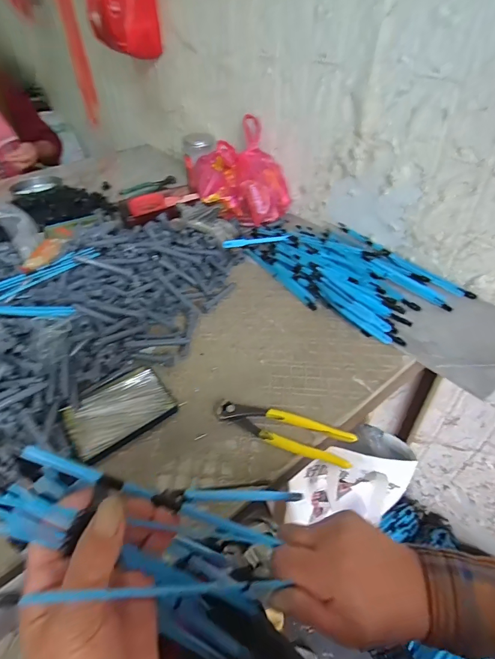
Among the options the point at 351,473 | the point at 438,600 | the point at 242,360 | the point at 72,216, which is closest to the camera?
the point at 438,600

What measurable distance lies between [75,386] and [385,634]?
427mm

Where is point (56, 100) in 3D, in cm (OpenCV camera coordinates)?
(-94.4, -113.4, 180.1)

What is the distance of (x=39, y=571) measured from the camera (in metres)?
0.207

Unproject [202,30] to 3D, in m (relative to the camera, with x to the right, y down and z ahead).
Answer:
(-0.101, -0.679, 0.825)

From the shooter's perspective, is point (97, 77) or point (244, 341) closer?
point (244, 341)

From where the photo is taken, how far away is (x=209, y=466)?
0.417m

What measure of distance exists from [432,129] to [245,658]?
0.689 meters

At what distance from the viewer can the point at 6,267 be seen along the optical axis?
0.661 meters

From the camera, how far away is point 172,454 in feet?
1.415

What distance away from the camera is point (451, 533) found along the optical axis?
2.926ft

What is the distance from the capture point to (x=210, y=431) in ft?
1.477

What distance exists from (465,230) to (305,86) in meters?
0.404

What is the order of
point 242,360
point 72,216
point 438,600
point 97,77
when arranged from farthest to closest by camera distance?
1. point 97,77
2. point 72,216
3. point 242,360
4. point 438,600

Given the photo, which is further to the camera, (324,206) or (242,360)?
(324,206)

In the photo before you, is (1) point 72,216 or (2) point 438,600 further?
(1) point 72,216

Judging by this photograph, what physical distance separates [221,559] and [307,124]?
0.753 m

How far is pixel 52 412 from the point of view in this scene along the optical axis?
0.458 m

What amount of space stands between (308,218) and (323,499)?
2.029ft

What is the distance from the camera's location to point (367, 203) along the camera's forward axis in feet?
2.292

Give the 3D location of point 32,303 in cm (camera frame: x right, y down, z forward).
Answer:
(-33.8, -4.0, 57.1)

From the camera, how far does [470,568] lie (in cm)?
26.4

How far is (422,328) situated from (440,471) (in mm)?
483
